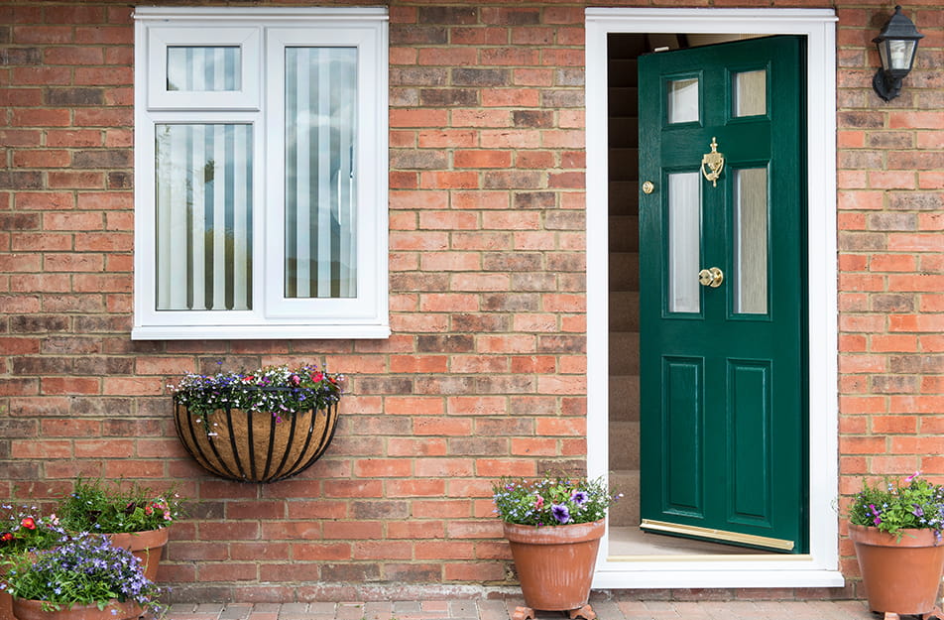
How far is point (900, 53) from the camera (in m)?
4.105
